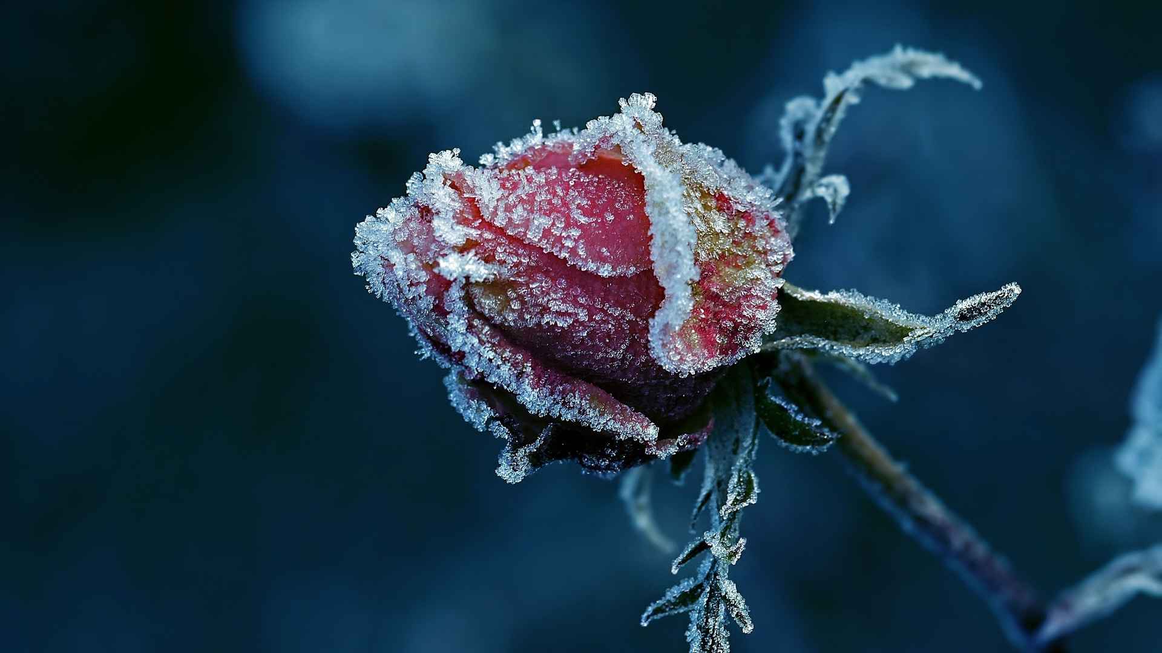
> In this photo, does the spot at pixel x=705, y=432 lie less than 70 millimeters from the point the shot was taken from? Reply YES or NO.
NO
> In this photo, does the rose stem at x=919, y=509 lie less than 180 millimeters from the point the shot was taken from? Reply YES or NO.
YES
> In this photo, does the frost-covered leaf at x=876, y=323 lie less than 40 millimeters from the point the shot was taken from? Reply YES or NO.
NO
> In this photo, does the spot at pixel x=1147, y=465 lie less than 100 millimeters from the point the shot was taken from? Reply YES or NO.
NO
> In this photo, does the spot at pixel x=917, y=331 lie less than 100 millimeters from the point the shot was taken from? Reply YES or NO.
YES
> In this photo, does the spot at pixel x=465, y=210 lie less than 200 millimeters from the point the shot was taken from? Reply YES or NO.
YES
